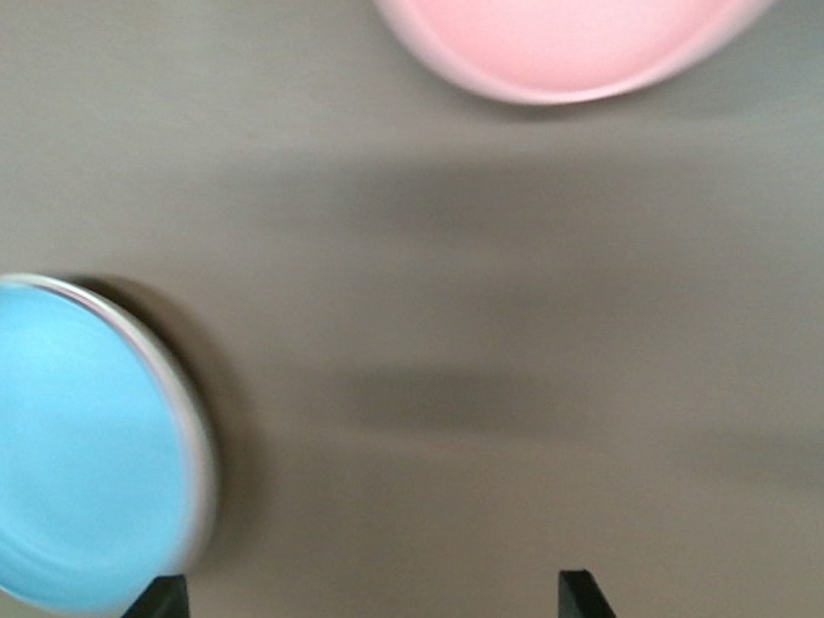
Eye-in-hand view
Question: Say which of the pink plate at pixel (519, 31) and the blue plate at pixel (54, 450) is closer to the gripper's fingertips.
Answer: the pink plate

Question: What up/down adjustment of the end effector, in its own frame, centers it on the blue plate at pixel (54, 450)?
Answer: down by 2.5 cm

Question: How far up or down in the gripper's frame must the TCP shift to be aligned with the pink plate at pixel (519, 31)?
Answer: up by 17.2 cm

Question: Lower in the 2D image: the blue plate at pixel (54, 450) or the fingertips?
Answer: the fingertips

